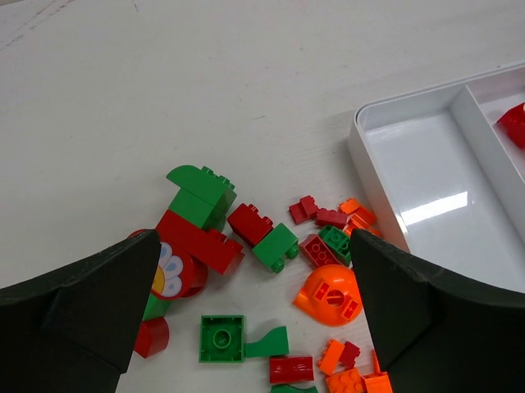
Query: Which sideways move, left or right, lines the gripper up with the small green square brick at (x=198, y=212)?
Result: left
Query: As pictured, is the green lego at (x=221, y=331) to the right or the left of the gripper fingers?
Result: left
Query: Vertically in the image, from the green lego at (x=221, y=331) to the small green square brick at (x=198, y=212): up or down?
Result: up
